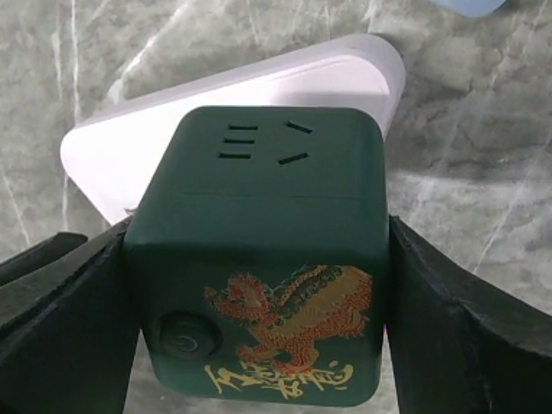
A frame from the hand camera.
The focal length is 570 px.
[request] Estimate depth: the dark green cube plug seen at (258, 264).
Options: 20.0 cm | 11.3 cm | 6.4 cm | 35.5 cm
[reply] 11.3 cm
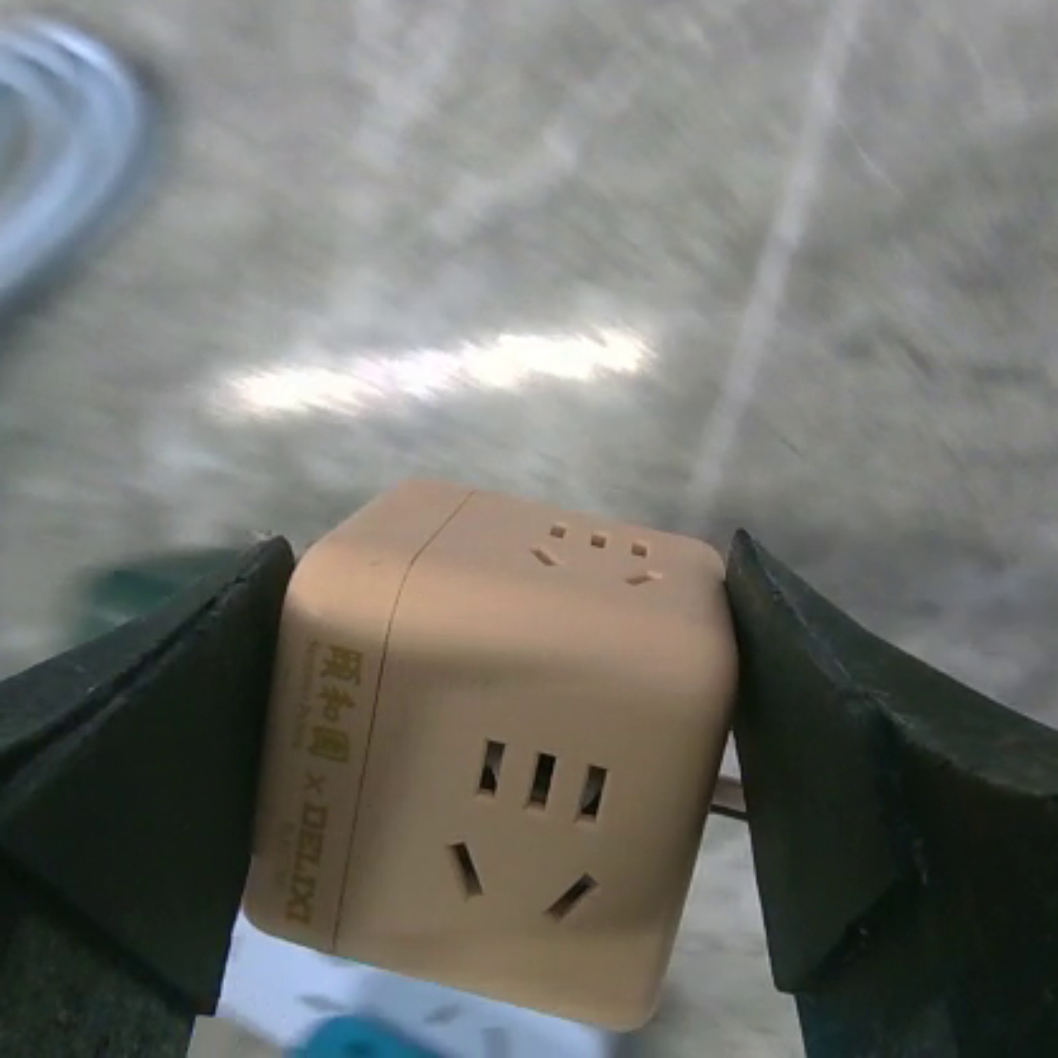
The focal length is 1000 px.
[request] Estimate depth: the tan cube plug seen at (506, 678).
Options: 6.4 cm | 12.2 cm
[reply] 12.2 cm
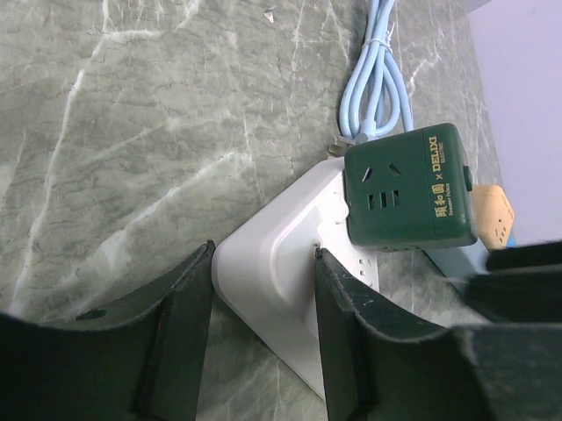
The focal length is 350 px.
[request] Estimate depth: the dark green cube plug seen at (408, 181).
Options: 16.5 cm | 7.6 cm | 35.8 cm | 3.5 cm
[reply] 16.5 cm
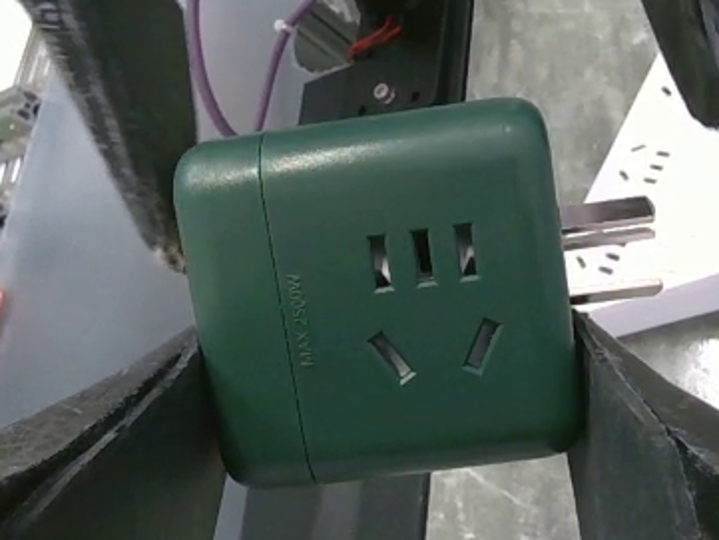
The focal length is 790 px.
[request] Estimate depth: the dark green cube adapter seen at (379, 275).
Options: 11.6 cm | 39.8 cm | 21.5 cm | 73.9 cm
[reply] 11.6 cm
